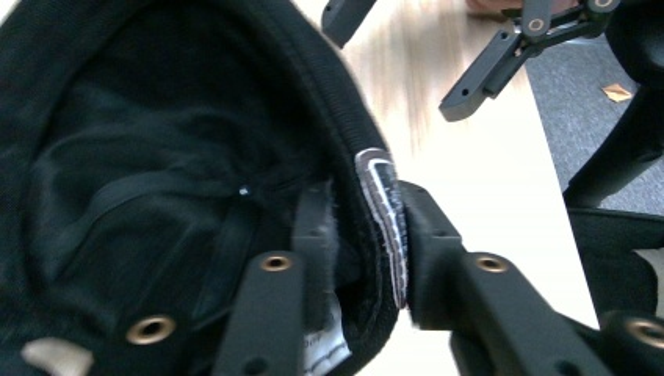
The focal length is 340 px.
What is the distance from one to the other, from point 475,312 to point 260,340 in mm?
38

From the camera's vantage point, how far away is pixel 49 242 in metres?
0.15

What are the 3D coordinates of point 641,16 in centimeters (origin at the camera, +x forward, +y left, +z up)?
(23.6, -21.6, 12.0)

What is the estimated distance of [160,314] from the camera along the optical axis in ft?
0.20

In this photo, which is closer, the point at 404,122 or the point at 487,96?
the point at 487,96

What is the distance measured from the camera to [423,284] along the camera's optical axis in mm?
77

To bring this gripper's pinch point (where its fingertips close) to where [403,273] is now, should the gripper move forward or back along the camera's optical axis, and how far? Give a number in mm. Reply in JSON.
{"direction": "back", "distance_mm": 31}

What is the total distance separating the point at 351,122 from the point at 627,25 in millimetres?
275

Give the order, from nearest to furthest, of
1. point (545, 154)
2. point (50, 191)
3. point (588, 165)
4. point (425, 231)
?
point (425, 231), point (50, 191), point (545, 154), point (588, 165)

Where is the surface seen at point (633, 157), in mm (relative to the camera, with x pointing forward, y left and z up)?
(357, -319, 33)

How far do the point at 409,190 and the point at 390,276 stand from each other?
2.8 cm

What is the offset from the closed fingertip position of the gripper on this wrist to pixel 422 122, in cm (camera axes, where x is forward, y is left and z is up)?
(9.9, -4.7, 4.8)

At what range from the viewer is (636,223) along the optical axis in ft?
1.22

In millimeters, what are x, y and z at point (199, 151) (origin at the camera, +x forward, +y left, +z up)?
(170, 66, 19)

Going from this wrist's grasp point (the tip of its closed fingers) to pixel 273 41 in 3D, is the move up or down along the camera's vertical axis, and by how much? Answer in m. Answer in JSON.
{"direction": "up", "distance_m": 0.045}

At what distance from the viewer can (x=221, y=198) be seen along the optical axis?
0.17 m

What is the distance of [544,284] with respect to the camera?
17.2cm

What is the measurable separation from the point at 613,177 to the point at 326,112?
1.483 feet

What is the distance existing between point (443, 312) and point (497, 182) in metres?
0.14

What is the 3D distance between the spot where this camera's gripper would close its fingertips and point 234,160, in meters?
0.08

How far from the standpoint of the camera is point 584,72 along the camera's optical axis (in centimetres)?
115.9

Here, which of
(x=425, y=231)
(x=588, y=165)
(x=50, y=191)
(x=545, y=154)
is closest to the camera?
(x=425, y=231)

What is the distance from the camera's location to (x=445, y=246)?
2.97 inches

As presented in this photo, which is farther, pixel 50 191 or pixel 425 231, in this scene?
pixel 50 191

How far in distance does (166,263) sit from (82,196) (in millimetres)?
50

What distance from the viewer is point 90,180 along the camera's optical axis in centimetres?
15.9

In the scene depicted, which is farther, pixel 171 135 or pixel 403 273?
pixel 171 135
